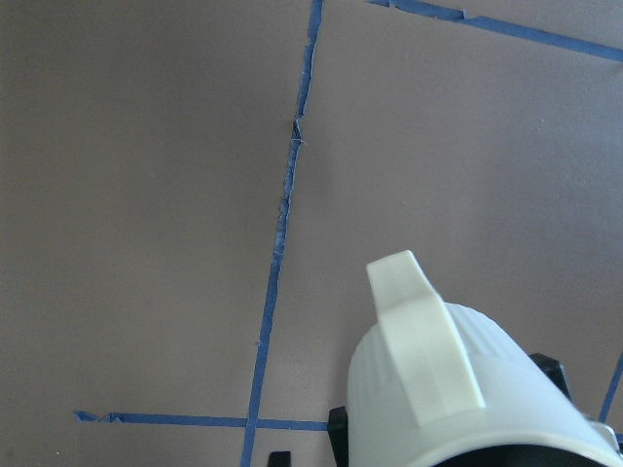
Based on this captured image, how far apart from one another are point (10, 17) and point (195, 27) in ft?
0.439

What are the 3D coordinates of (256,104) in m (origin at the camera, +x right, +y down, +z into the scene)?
(-0.046, -0.109, 0.373)

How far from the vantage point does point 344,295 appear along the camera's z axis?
424 mm

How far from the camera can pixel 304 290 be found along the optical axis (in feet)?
1.368

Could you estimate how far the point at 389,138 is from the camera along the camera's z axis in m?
0.397

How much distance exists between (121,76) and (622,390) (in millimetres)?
595

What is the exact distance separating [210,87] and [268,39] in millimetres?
60

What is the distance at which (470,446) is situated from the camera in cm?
13.3

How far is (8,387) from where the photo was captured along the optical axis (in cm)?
39.5

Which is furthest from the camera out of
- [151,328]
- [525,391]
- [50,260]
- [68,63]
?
[151,328]

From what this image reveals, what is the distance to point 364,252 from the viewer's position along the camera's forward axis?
417 mm

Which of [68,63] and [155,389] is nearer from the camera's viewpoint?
[68,63]

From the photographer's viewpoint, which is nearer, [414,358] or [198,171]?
[414,358]

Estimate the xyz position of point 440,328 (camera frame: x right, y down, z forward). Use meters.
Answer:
(0.047, 0.034, 0.167)

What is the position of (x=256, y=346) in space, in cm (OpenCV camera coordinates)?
(-5.2, 10.3, 42.2)

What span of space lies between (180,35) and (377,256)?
0.249 metres

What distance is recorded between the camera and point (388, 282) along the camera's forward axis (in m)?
0.193

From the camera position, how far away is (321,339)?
0.431 metres

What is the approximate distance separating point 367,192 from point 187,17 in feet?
0.666

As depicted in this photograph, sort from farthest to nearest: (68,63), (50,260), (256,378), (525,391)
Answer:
1. (256,378)
2. (50,260)
3. (68,63)
4. (525,391)

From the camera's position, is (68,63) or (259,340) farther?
(259,340)

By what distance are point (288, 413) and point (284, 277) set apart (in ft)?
0.457

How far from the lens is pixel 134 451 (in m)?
0.427
